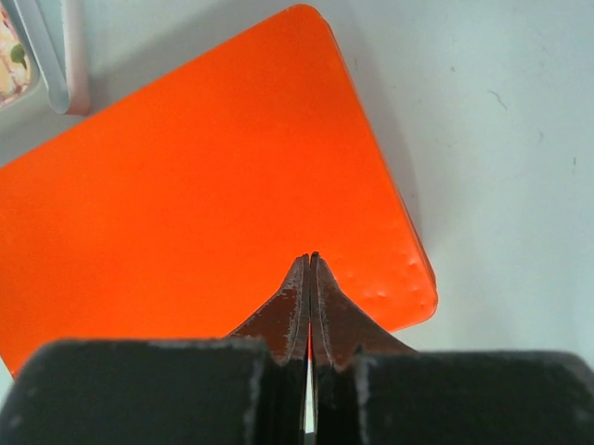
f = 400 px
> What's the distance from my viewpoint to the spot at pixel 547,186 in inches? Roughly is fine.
Approximately 11 inches.
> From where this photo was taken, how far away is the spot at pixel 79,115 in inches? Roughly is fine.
13 inches from the camera.
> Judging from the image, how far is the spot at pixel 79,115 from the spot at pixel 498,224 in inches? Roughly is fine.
Roughly 14 inches.
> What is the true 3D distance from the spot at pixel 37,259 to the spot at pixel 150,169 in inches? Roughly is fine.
Looks like 4 inches.
